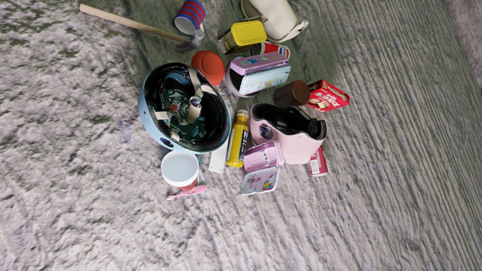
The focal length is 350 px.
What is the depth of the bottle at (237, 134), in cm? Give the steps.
Edge pixels: (244, 109), (234, 167)
True size: about 18.9 cm
Size in the image = sqrt((244 - 234)^2 + (167 - 109)^2) = 59 px
Distance from the camera = focal length * true size / size in the image = 350 * 18.9 / 59 = 112.1 cm
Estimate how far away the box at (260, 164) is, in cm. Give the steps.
Edge pixels: (263, 143), (263, 192)
True size: about 15.1 cm
Size in the image = 192 - 143 = 49 px
Distance from the camera = focal length * true size / size in the image = 350 * 15.1 / 49 = 107.9 cm
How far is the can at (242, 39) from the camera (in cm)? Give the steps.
Edge pixels: (218, 45), (264, 28)
True size: about 16.2 cm
Size in the image = sqrt((264 - 218)^2 + (45 - 28)^2) = 49 px
Distance from the camera = focal length * true size / size in the image = 350 * 16.2 / 49 = 115.7 cm
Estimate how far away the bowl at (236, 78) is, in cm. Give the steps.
Edge pixels: (234, 58), (251, 97)
True size: about 14.2 cm
Size in the image = sqrt((251 - 234)^2 + (97 - 58)^2) = 43 px
Distance from the camera = focal length * true size / size in the image = 350 * 14.2 / 43 = 115.6 cm
